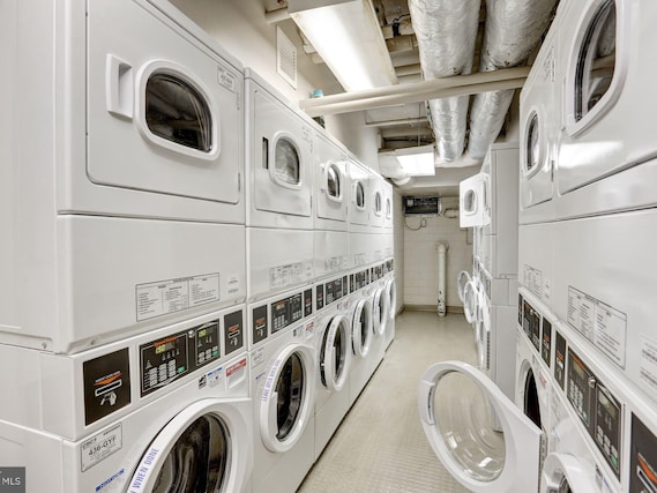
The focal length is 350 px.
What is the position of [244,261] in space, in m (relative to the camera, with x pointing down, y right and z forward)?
(0.06, -0.34, 1.38)

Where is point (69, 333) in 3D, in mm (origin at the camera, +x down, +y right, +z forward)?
(190, -570, 754)

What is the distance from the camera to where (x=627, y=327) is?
0.67 m

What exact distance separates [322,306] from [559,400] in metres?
1.34

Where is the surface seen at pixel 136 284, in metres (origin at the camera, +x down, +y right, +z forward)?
(0.10, -0.51, 0.91)

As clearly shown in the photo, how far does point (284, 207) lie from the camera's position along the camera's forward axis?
167cm

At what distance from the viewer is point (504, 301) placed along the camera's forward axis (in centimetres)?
248

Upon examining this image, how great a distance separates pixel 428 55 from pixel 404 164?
83.6 inches

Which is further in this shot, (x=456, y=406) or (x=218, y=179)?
(x=456, y=406)

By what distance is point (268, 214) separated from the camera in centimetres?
153

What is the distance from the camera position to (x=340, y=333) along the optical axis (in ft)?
8.79

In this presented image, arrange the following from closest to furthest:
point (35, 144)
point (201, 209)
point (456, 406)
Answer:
point (35, 144) → point (201, 209) → point (456, 406)

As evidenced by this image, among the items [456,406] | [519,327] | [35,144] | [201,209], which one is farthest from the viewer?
[456,406]

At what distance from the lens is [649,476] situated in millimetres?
589

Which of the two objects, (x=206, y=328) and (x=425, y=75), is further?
(x=425, y=75)

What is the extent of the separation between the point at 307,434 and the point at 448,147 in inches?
129

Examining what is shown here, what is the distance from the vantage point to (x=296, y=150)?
1.84 meters

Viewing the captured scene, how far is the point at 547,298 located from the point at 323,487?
165 cm

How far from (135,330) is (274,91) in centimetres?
115

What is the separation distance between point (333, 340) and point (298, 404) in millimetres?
447

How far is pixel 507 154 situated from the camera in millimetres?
2452

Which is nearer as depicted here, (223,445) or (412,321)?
(223,445)

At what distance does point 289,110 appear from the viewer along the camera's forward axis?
1.73m
